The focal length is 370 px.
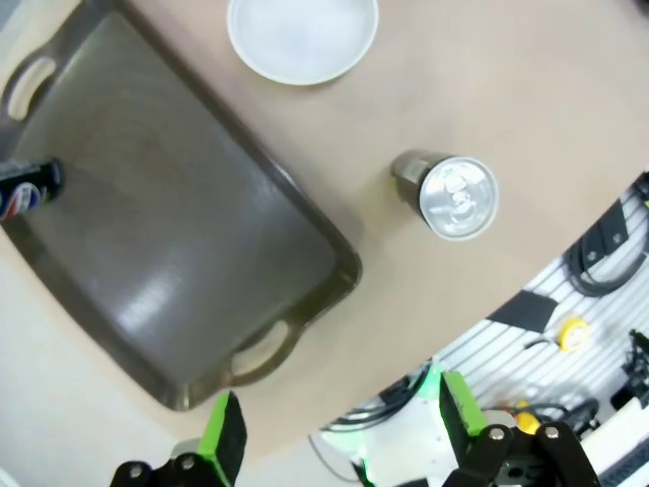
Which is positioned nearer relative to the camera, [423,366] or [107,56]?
[107,56]

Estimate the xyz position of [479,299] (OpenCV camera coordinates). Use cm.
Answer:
(17.9, 5.3, 37.6)

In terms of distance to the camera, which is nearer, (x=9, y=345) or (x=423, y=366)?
(x=9, y=345)

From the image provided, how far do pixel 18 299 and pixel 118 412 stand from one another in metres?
0.195

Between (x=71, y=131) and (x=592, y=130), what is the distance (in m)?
0.543

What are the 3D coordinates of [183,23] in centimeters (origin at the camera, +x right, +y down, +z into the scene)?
(-11.9, -20.2, 26.8)

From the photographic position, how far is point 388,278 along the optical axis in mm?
362

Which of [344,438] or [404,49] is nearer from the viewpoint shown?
[404,49]

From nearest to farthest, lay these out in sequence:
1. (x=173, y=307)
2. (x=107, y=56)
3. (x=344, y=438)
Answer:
(x=107, y=56), (x=173, y=307), (x=344, y=438)

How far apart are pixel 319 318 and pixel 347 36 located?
26.7 cm

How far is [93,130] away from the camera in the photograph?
0.288 meters

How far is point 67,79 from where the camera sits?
0.875ft

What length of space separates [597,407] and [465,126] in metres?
0.803

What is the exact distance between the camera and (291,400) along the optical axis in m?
0.402

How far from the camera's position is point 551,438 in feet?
0.257

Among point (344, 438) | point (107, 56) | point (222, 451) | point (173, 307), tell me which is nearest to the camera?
point (222, 451)

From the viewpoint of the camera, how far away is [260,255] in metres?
0.343

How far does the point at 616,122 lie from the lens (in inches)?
12.01

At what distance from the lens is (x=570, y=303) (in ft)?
1.876

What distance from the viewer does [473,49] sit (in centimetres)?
28.6

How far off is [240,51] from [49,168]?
0.223 meters

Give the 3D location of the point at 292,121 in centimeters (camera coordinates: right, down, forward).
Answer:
(-2.1, -11.4, 30.8)

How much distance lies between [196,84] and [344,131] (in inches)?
5.39
